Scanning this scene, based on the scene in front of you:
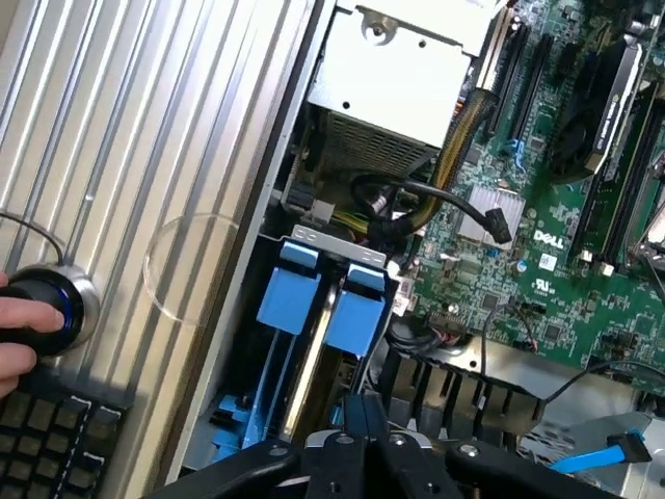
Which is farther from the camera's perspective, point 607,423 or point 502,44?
point 502,44

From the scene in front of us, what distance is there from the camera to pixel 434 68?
0.18 meters

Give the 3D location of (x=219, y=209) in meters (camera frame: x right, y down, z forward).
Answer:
(-0.094, -0.038, 0.344)

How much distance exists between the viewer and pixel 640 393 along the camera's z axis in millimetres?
357

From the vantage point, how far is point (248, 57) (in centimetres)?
34.4

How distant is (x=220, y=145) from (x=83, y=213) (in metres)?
0.13

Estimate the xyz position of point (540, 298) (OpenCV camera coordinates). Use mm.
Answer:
(173, 37, 335)

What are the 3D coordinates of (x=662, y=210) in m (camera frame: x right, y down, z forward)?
(0.275, -0.036, 0.336)

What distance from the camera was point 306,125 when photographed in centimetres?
19.6

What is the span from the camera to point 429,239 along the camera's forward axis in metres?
0.33

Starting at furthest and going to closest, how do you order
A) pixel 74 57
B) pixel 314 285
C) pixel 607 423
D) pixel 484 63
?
pixel 74 57, pixel 484 63, pixel 607 423, pixel 314 285

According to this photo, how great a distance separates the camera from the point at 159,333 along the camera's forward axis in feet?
1.13

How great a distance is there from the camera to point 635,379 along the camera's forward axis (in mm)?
340

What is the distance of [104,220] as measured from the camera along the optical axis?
340mm

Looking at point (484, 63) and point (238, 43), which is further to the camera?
point (238, 43)

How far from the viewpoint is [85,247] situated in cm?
34.0

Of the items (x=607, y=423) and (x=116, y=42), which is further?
(x=116, y=42)

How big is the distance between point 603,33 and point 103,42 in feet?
1.33

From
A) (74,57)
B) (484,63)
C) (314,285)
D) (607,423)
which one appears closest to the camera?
(314,285)

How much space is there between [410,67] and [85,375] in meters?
0.34

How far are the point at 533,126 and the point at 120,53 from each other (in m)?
0.35

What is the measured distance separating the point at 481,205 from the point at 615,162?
110mm
